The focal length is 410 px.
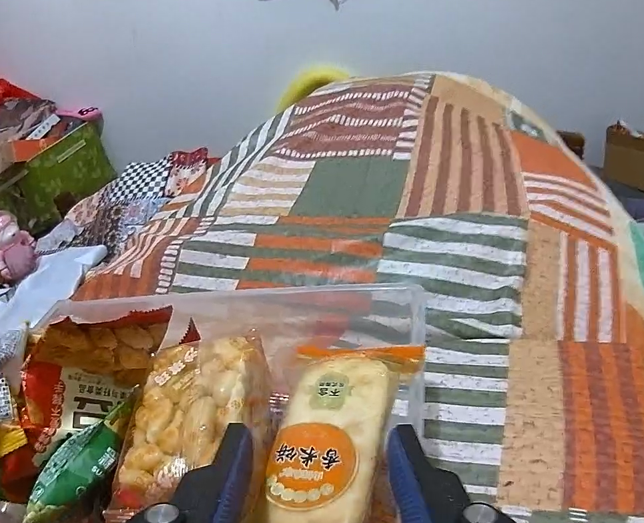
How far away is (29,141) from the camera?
4.063ft

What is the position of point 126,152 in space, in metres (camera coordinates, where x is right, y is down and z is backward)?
(-0.868, -0.526, -1.681)

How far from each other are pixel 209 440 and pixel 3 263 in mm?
1095

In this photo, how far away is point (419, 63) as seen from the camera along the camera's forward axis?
4.269 feet

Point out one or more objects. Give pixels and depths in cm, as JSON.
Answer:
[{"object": "rice cracker", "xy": [324, 448], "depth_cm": 11.3}]

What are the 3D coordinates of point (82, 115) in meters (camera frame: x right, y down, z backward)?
(-1.031, -0.694, -1.522)

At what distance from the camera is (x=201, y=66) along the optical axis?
4.648ft

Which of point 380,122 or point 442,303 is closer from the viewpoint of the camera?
point 442,303

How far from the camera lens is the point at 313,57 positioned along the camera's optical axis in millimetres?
1351

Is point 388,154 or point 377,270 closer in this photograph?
point 377,270

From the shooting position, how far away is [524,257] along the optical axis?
314mm

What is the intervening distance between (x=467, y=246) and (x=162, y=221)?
35.1 cm

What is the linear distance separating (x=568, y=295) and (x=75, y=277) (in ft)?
2.723

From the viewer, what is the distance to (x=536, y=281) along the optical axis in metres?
0.305

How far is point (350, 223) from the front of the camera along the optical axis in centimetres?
38.5

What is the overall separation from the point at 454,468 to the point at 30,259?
3.604 feet

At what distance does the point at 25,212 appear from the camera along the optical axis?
4.360 feet

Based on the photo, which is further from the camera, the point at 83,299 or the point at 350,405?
the point at 83,299
